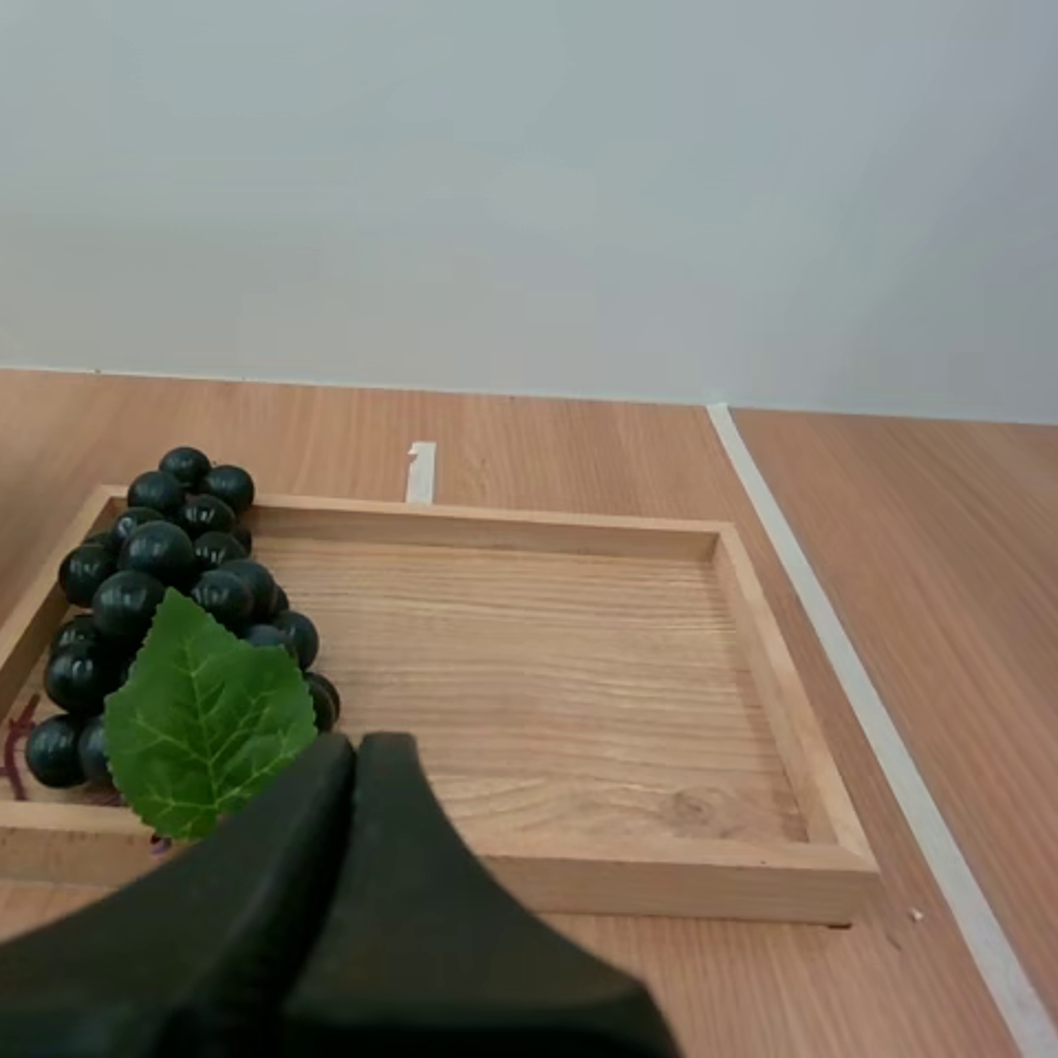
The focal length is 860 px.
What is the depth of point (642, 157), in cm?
41.4
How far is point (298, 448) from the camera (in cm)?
42.7
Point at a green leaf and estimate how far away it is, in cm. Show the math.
Location: (208, 717)
Edge pixels: (151, 825), (251, 646)
Apparent span = √((251 − 151)² + (825 − 646)²) = 205 px
Actual span ≈ 5.0 cm
Depth = focal length × actual span / apparent span = 860 × 5.0 / 205 = 21.0 cm
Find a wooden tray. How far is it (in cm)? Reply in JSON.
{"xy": [629, 662], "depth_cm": 30.4}
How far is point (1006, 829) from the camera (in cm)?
26.3
